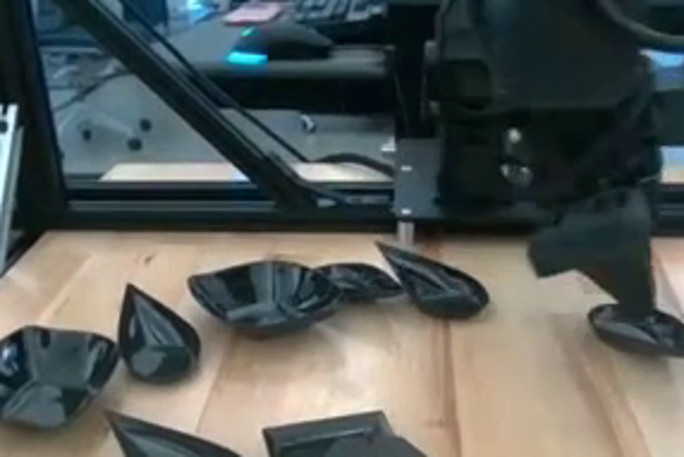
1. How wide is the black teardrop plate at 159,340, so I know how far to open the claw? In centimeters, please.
4.7 centimeters.
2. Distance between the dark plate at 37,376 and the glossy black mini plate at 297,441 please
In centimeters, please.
15.2 centimeters.
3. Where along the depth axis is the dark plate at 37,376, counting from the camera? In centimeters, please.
42.7 centimeters.
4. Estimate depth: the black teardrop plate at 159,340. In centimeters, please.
47.3 centimeters.
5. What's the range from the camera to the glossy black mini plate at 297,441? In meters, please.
0.388 meters.
